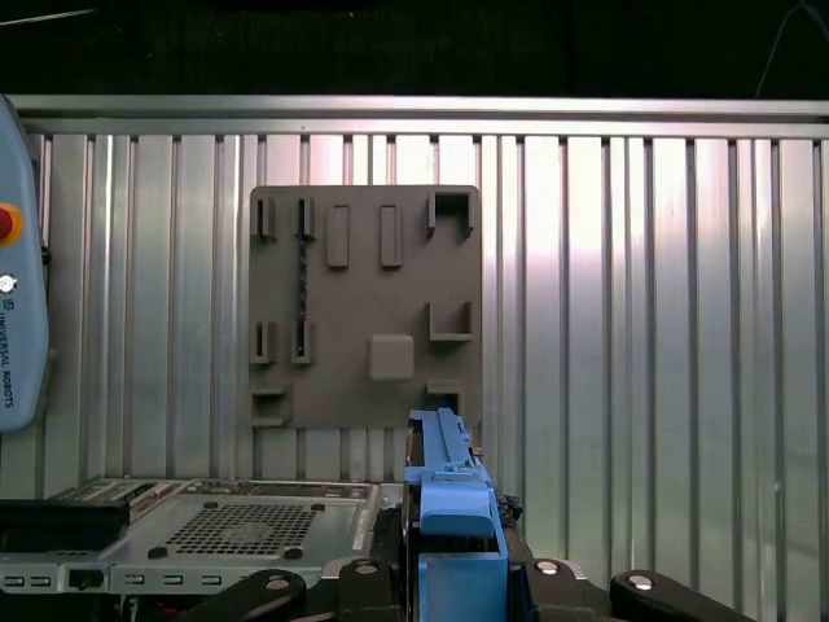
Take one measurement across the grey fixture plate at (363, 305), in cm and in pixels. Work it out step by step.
Real size ≈ 21.5 cm
Edge pixels: (365, 185), (365, 428)
Apparent size = 428 − 185 = 243 px
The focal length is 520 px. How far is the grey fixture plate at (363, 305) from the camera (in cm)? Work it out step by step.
Distance from the camera = focal length × real size ÷ apparent size = 520 × 21.5 ÷ 243 = 46.0 cm
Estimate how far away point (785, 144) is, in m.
0.472
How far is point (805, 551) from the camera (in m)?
0.462
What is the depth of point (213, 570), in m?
0.290
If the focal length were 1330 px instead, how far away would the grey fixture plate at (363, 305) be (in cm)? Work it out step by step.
Distance from the camera = focal length × real size ÷ apparent size = 1330 × 21.5 ÷ 243 = 117.7 cm
